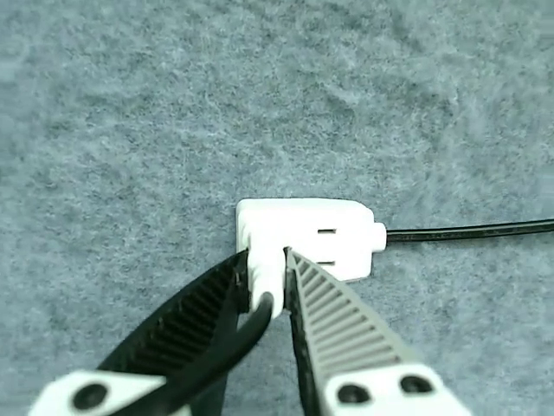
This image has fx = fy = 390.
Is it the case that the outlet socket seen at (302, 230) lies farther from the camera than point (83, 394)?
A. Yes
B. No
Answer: A. Yes
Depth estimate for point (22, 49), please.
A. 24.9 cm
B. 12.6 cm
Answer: B. 12.6 cm
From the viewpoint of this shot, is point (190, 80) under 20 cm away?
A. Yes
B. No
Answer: A. Yes
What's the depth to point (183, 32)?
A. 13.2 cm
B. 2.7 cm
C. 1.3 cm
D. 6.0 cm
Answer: A. 13.2 cm
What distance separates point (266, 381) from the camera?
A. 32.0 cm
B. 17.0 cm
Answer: B. 17.0 cm
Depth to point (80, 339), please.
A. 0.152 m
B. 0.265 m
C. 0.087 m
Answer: A. 0.152 m
